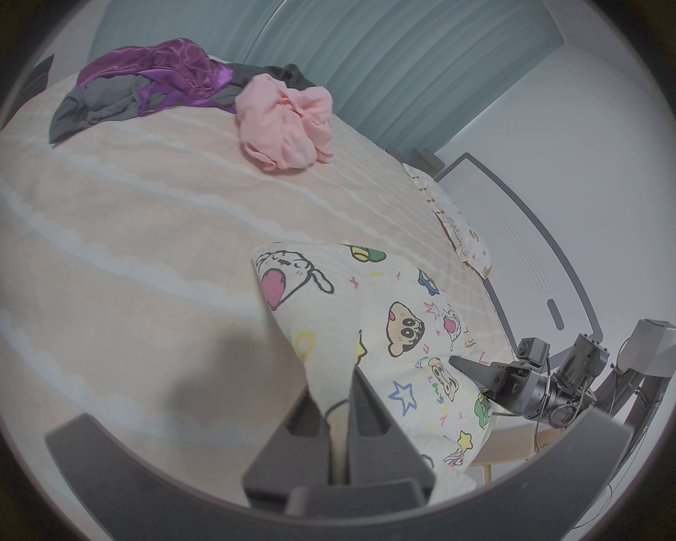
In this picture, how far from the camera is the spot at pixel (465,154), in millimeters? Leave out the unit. 1079
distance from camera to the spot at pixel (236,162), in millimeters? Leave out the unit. 179
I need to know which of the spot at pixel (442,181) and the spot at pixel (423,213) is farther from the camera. spot at pixel (442,181)
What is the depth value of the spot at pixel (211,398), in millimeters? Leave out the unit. 72
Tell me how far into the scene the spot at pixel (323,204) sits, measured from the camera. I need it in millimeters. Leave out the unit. 234
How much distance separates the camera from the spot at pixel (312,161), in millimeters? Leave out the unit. 255
